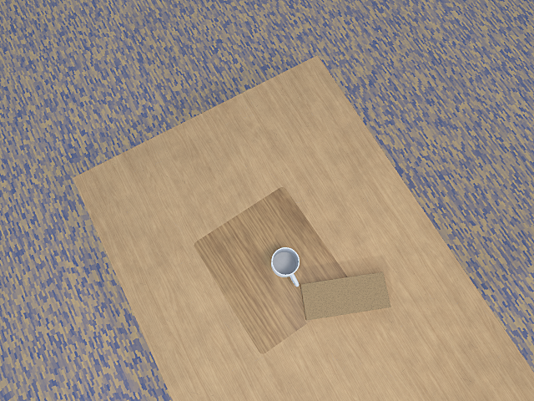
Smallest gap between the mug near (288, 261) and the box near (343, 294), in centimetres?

0.9cm

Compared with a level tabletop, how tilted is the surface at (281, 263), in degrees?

0 degrees

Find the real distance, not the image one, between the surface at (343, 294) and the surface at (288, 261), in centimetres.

18.3cm

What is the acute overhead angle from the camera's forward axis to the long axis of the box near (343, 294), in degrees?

83 degrees

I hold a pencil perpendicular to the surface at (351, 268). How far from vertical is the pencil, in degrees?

0 degrees

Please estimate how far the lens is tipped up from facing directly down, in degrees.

14 degrees

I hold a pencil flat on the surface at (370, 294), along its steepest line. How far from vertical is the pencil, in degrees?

90 degrees

